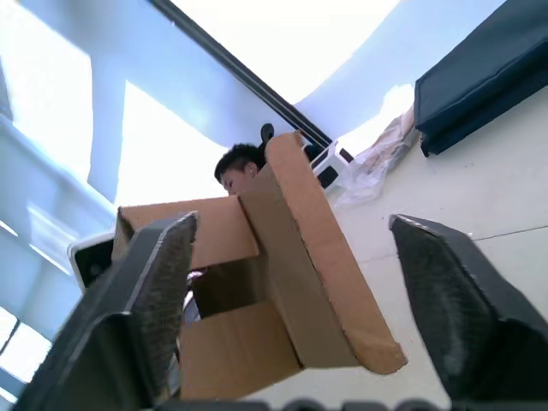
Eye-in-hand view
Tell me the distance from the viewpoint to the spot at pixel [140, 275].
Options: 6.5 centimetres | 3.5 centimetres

6.5 centimetres

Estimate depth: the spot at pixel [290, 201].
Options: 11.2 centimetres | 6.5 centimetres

11.2 centimetres

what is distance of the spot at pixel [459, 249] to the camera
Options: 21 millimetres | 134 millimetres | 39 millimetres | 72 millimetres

72 millimetres

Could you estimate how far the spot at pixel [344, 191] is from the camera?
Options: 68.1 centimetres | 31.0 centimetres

68.1 centimetres

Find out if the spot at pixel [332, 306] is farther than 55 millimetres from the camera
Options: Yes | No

Yes

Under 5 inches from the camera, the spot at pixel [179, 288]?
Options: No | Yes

Yes

